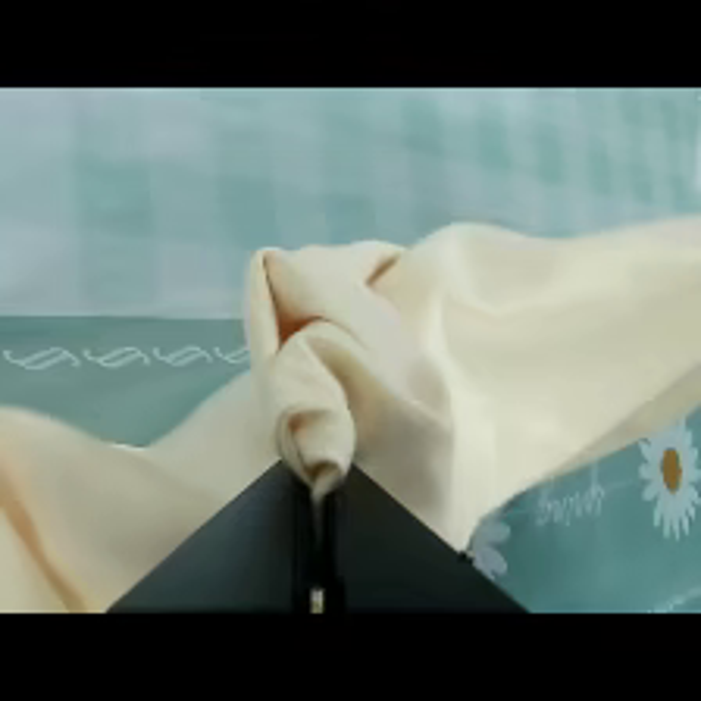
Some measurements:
Prompt: What's the camera depth reading for point 148,267? Reply in plain English.
Response: It's about 358 millimeters away.

Prompt: Find the distance between point 120,386 and point 79,107. Reply in plain English.
Response: approx 131 millimeters

Prompt: Point 593,220 farther than point 424,217 by? Reply in plain English.
Response: Approximately 141 millimeters.

Prompt: What's the distance to point 621,151 from the camera position? Reply in plain English.
Response: It's 681 millimeters away.

Prompt: Tell me how far into the scene point 120,386 sits, measured from the camera. Reply in plain English.
Response: About 340 millimeters.

Prompt: How far away from the viewer does point 618,524 sit? Reply in plain English.
Response: Estimated at 607 millimeters.

Prompt: From this vantage point, how far off is point 79,107? Reply in plain English.
Response: Its depth is about 349 millimeters.

